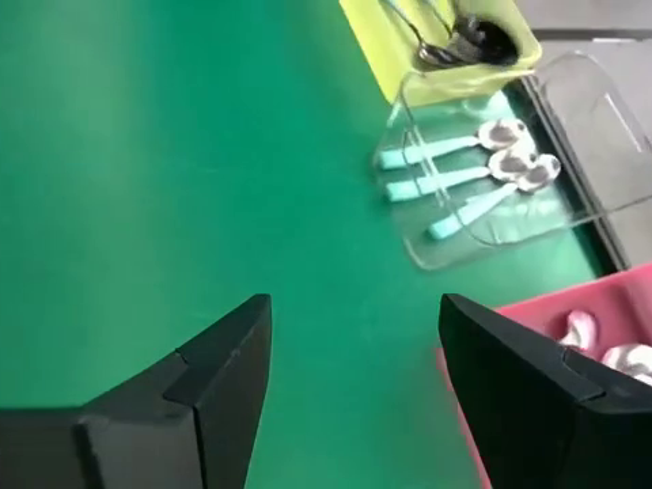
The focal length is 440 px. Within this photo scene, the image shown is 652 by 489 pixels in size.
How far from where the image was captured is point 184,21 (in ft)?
1.521

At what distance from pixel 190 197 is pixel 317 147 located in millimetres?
139

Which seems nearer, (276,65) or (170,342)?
(170,342)

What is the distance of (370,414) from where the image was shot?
1.234ft

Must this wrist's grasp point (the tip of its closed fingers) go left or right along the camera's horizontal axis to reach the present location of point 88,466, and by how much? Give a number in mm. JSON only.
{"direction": "left", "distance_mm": 29}

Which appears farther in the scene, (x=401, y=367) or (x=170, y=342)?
(x=401, y=367)

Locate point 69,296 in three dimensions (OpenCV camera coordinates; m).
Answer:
(-0.201, 0.041, 0.344)

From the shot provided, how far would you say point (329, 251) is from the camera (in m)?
0.418

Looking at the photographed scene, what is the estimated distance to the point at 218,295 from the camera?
1.234ft

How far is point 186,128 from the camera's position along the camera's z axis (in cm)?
42.2

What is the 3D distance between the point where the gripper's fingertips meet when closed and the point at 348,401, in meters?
0.290

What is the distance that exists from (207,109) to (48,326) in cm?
24.0

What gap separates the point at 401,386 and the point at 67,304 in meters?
0.284

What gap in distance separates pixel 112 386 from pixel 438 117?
42.7 centimetres

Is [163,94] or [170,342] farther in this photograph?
[163,94]

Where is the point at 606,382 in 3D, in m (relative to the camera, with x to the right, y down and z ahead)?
(0.042, 0.021, 0.066)

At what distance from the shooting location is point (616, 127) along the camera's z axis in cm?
46.3

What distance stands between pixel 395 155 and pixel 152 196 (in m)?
0.245

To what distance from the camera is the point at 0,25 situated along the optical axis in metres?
0.407

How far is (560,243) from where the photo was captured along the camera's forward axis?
1.629ft

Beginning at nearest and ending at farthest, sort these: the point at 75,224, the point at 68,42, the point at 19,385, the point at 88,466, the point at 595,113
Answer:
the point at 88,466 → the point at 19,385 → the point at 75,224 → the point at 68,42 → the point at 595,113

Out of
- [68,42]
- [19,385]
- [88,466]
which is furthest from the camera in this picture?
[68,42]

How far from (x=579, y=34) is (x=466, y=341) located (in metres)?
2.521

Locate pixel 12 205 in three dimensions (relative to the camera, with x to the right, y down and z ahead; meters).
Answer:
(-0.255, -0.032, 0.356)

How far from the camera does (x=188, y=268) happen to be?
37.7 cm

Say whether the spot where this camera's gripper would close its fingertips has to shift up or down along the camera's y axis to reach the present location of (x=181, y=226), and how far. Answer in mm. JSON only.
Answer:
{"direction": "up", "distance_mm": 34}

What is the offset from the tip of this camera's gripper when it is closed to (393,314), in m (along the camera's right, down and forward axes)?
(0.053, 0.048, 0.304)
